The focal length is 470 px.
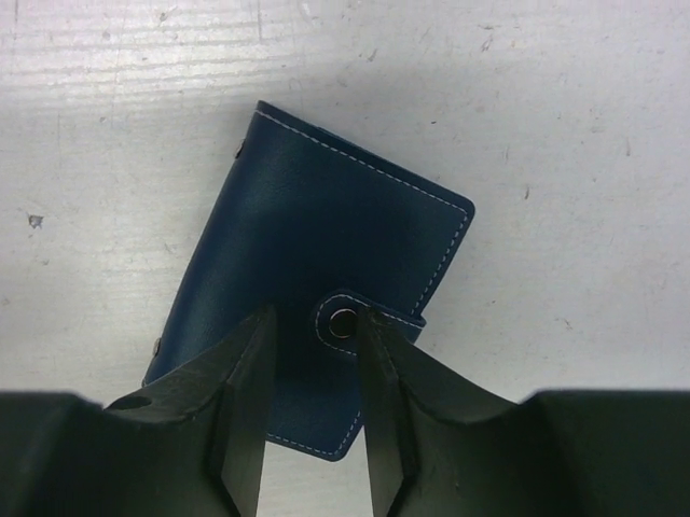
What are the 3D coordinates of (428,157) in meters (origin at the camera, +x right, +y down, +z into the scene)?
(0.028, -0.034, 0.159)

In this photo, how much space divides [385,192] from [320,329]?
48 millimetres

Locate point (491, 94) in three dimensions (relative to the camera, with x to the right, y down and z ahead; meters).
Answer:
(0.048, -0.054, 0.155)

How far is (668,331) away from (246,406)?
19.0 cm

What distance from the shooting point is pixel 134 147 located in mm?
144

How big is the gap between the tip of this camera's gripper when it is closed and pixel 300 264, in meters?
0.017

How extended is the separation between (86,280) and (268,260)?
0.215 ft

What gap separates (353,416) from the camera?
6.44 inches

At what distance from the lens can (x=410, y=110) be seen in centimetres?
15.3

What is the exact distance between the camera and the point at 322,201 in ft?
0.463

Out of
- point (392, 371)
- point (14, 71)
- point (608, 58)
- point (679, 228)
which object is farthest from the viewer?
point (679, 228)

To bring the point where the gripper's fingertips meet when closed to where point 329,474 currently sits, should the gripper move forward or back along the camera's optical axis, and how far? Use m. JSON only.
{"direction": "forward", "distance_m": 0.046}

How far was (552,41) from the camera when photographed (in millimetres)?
152

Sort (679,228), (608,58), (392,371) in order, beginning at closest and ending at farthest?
(392,371), (608,58), (679,228)

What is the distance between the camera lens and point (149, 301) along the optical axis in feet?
0.526

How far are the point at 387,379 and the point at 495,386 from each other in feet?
0.399

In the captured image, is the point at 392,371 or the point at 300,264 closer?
the point at 392,371

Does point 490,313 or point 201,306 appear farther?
point 490,313

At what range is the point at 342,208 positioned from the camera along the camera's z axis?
142 mm

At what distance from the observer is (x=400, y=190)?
143 millimetres

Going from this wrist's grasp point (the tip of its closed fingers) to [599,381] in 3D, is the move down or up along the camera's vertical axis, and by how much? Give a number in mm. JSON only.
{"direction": "down", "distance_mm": 34}

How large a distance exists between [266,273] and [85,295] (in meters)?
0.066

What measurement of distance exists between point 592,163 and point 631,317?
0.222ft

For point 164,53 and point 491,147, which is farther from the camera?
point 491,147

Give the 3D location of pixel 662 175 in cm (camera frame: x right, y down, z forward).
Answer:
(11.5, -3.0, 17.3)

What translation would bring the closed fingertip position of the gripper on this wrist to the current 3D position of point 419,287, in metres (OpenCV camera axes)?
(0.034, -0.009, 0.004)

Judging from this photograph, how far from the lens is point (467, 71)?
0.152 metres
